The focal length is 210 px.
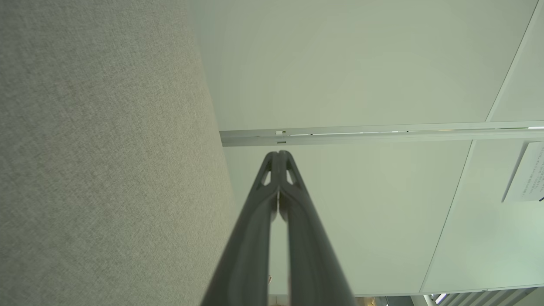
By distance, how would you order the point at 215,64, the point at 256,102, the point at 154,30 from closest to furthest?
1. the point at 154,30
2. the point at 215,64
3. the point at 256,102

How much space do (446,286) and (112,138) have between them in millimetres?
1776

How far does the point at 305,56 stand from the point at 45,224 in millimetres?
671

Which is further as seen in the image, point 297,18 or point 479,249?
point 479,249

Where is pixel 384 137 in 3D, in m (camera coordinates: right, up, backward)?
(0.427, 0.059, -0.799)

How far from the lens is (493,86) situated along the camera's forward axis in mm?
678

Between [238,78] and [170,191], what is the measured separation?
531mm

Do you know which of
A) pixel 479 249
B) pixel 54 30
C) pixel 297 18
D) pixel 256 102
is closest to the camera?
pixel 54 30

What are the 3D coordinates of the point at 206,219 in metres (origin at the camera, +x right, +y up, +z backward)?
(-0.106, -0.109, -0.351)

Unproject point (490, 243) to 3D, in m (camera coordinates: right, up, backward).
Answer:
(1.103, -0.459, -1.026)

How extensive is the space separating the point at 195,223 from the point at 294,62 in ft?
1.806

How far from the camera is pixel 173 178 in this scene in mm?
256

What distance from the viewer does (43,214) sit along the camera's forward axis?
0.397 ft

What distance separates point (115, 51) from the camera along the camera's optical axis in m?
0.171

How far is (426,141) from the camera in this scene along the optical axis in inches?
31.74

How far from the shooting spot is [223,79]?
2.282ft

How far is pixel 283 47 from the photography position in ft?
2.082

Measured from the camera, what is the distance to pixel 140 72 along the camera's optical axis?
20.1 cm

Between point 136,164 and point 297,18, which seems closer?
point 136,164

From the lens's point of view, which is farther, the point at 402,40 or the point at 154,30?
the point at 402,40

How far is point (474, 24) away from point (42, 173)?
0.935 meters

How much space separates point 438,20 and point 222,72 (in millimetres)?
654

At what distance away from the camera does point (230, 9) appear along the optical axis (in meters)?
0.581
